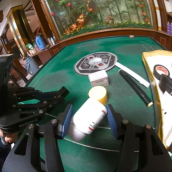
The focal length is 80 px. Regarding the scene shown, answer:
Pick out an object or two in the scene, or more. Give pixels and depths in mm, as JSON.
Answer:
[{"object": "white stick", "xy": [132, 74], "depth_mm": 210}, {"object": "white box", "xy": [99, 78], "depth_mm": 208}, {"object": "yellow-rimmed tray", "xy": [145, 62], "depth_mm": 193}, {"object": "white bottle", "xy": [90, 118], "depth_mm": 94}, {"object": "black stick", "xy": [135, 88], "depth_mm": 178}, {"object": "yellow jar", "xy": [98, 94], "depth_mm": 175}]

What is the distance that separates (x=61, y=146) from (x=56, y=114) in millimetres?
90

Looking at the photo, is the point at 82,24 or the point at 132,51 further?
the point at 82,24

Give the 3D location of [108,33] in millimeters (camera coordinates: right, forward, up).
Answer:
(335, 1044, 820)

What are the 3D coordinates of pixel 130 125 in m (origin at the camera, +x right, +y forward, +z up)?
(0.042, 0.063, -0.038)

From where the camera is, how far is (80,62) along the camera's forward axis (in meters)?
0.381

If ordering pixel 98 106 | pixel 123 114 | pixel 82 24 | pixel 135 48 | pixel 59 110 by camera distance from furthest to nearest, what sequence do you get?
pixel 82 24 → pixel 135 48 → pixel 59 110 → pixel 123 114 → pixel 98 106

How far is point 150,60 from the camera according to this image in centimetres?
20.7

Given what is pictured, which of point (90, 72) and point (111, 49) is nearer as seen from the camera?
point (90, 72)

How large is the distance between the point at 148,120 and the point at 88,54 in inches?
15.72

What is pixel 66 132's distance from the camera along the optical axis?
7.4cm

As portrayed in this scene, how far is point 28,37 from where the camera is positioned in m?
1.502

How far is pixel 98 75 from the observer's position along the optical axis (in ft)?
0.703

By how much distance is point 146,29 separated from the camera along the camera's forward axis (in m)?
0.765

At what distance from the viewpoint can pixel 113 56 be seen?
1.089 feet

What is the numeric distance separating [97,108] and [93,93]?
8.2cm

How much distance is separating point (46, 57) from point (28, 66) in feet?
2.142

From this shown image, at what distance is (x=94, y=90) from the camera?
0.186 metres
